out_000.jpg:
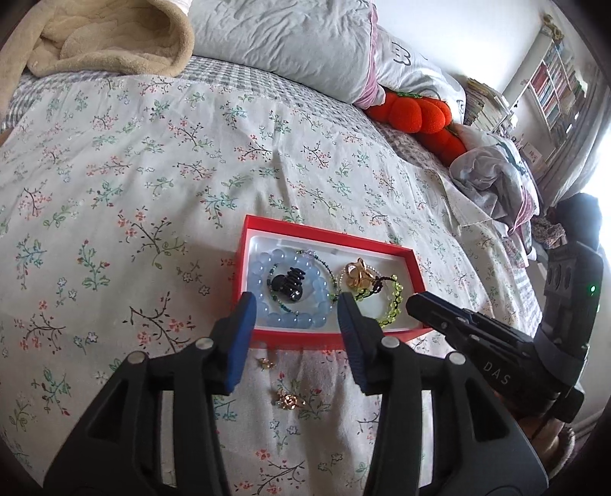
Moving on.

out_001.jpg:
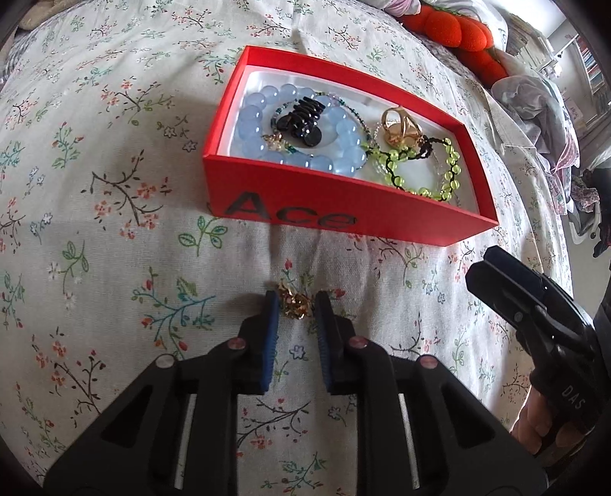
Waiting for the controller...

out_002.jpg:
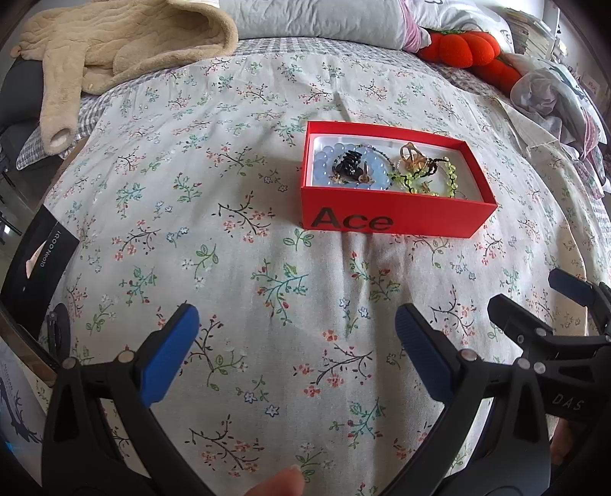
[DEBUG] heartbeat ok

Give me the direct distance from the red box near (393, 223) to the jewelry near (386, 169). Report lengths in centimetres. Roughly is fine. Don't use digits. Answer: five centimetres
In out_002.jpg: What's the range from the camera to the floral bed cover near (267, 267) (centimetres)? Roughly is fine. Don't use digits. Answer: twenty centimetres
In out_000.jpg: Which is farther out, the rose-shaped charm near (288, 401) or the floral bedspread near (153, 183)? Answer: the floral bedspread
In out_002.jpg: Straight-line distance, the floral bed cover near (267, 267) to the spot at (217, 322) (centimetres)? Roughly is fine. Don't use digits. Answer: six centimetres
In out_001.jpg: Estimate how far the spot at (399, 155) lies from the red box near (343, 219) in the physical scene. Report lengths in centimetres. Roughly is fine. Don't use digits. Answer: five centimetres
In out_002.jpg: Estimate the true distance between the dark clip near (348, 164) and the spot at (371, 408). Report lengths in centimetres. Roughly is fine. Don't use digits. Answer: nineteen centimetres
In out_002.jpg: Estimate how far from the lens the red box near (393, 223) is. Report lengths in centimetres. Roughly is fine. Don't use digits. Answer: nineteen centimetres
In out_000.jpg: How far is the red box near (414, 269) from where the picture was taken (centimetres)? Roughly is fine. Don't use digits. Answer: twenty-two centimetres
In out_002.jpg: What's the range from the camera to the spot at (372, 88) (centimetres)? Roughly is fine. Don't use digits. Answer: thirty-six centimetres
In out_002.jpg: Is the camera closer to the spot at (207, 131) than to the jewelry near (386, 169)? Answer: no
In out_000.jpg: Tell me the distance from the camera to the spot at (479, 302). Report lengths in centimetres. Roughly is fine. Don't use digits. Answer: thirty-four centimetres
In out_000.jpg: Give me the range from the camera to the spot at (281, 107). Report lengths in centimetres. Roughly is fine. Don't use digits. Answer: thirty-seven centimetres
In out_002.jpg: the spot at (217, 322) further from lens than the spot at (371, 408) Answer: yes
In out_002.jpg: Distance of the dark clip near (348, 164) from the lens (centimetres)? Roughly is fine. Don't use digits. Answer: nineteen centimetres
